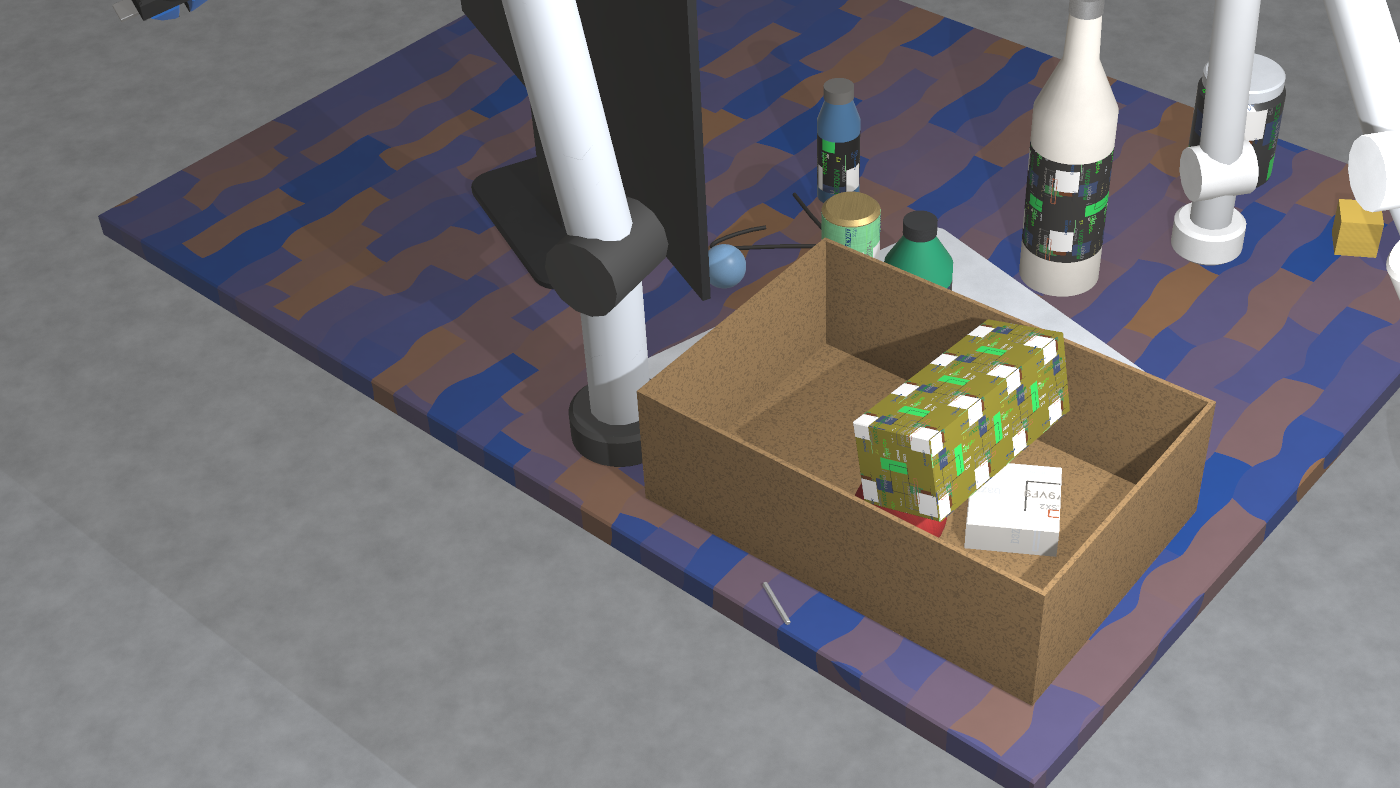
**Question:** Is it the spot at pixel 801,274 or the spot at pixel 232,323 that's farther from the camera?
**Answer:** the spot at pixel 232,323

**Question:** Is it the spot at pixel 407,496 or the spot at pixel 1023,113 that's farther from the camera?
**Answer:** the spot at pixel 407,496

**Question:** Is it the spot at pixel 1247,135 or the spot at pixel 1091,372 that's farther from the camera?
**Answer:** the spot at pixel 1247,135

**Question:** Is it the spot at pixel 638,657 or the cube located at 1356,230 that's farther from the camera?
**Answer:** the spot at pixel 638,657

